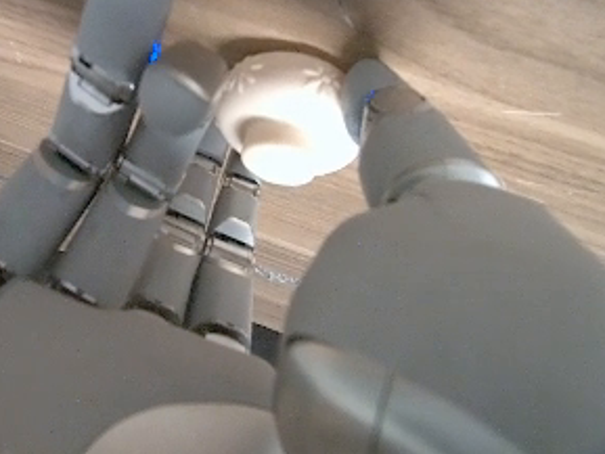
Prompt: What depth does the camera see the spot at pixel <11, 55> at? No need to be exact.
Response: Depth: 18 cm.

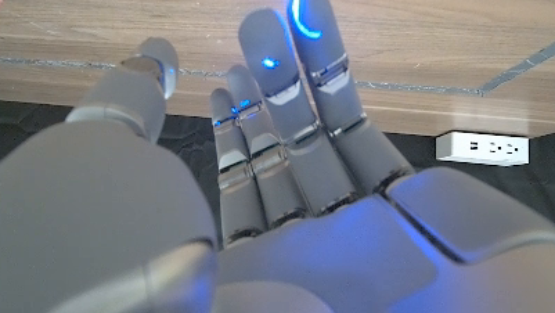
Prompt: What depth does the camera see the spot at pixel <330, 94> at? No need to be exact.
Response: Depth: 11 cm.

